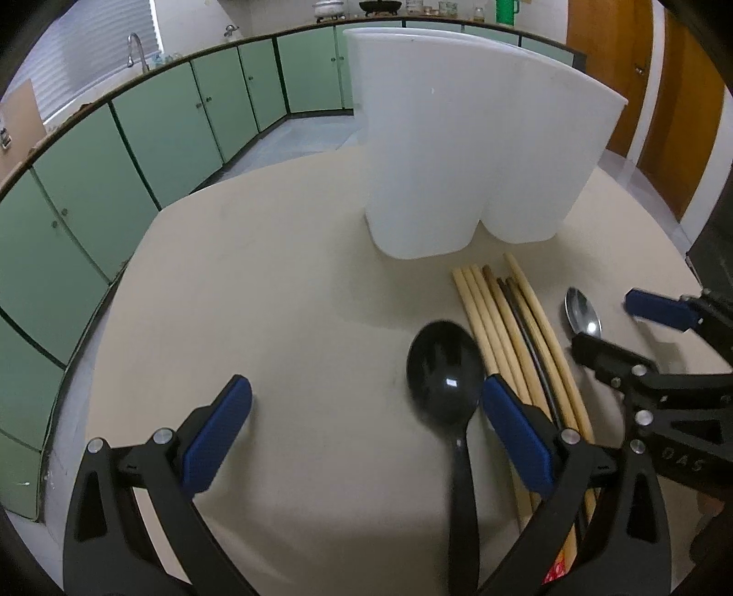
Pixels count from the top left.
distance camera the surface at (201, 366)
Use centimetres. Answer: The depth is 13.5 cm.
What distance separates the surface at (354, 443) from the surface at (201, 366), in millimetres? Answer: Best guess: 95 mm.
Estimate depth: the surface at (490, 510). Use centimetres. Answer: Maybe 8.6 cm.
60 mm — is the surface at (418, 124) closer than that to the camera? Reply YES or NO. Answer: NO
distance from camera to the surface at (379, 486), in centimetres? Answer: Maybe 9.9 cm.
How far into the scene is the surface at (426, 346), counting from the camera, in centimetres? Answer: Roughly 12.0 cm from the viewpoint.
